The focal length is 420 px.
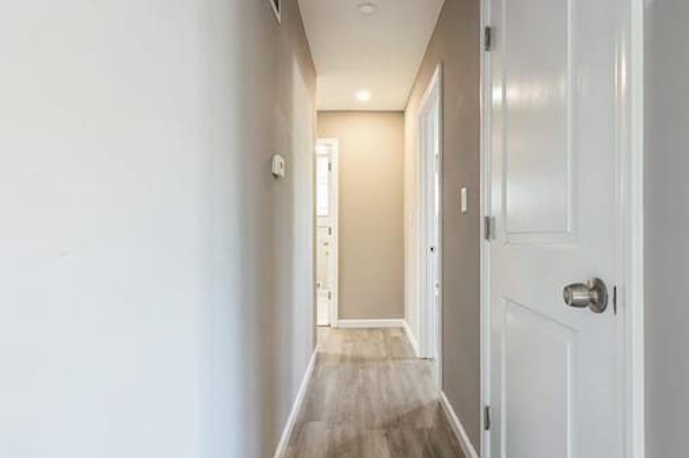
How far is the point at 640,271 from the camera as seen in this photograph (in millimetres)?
771

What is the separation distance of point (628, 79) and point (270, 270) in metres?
1.37

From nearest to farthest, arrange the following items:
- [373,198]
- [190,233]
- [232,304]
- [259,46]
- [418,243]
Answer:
[190,233] → [232,304] → [259,46] → [418,243] → [373,198]

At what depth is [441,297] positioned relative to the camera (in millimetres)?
2567

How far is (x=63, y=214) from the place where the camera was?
33.3 inches

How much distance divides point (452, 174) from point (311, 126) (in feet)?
4.19

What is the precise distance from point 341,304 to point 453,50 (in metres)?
3.03

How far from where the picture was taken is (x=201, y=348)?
103 cm

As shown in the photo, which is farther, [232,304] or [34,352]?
[232,304]

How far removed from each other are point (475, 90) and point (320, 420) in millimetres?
1873

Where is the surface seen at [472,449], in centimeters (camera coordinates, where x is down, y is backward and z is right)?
(97, -179, 56)

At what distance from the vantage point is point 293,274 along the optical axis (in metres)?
2.36

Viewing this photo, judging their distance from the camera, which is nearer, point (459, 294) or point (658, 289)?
point (658, 289)

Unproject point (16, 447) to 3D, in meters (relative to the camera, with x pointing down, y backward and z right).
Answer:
(0.40, -0.80, -0.60)

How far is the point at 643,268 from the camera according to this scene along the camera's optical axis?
0.77 m

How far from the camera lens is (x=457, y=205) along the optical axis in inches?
85.2

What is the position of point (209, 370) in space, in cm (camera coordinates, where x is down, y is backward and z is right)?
(36, -107, -34)

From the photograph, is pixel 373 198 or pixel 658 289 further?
pixel 373 198

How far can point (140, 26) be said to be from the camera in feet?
2.99

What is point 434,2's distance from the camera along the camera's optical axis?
2542 millimetres

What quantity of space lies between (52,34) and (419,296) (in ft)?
10.4

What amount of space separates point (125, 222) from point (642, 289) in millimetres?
1021

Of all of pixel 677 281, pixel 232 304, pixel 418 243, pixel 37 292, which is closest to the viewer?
pixel 677 281
